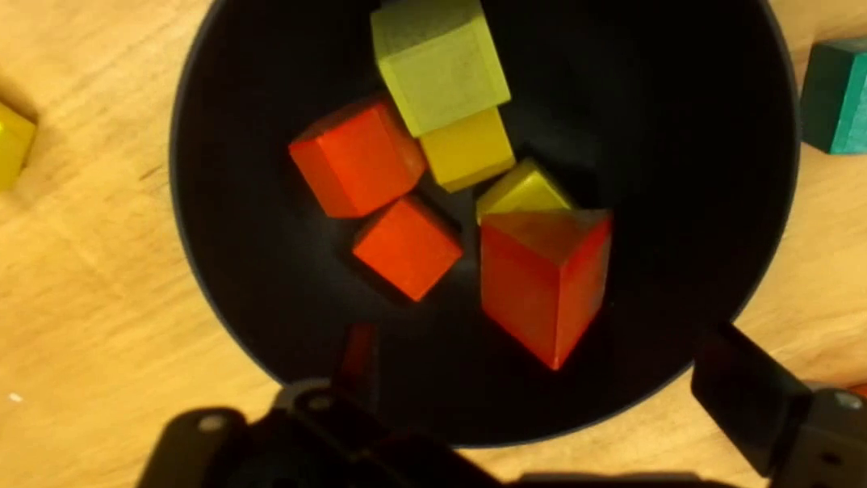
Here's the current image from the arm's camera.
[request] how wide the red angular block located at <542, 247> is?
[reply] Looks like 1.7 inches.
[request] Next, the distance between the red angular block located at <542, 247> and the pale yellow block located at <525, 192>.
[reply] About 1.1 inches.
